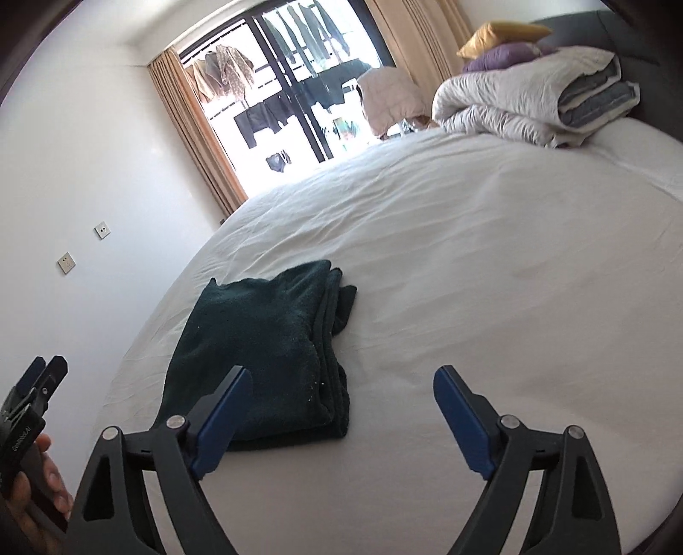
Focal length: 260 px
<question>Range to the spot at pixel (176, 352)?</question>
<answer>About 30.0 cm.</answer>
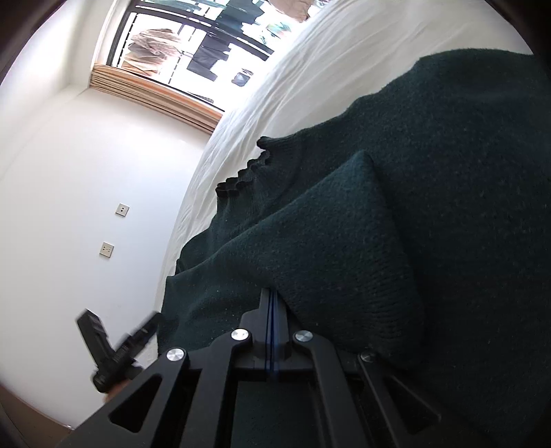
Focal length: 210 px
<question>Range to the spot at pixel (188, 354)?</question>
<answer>About 7.1 cm.</answer>
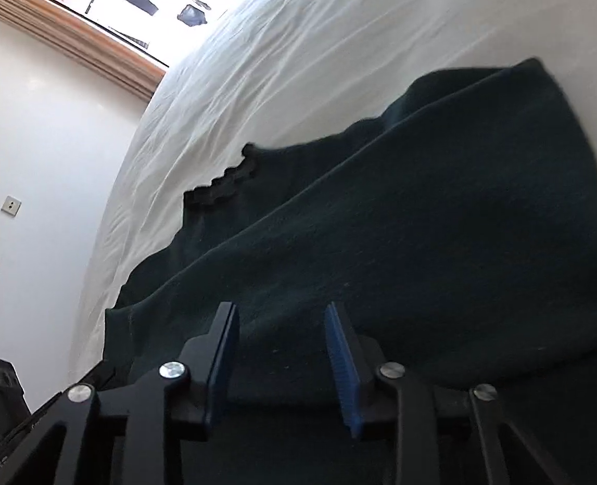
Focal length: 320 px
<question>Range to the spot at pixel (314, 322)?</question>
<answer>About 14.8 cm.</answer>
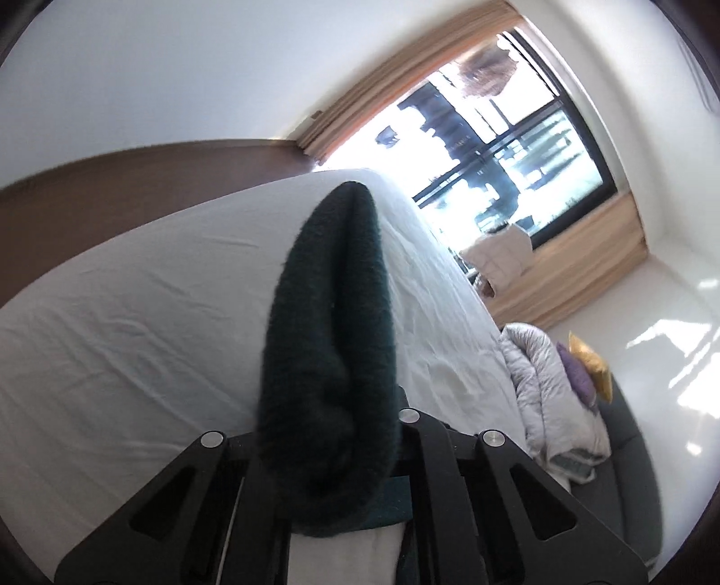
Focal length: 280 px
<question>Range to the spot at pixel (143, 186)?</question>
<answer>About 79.1 cm.</answer>
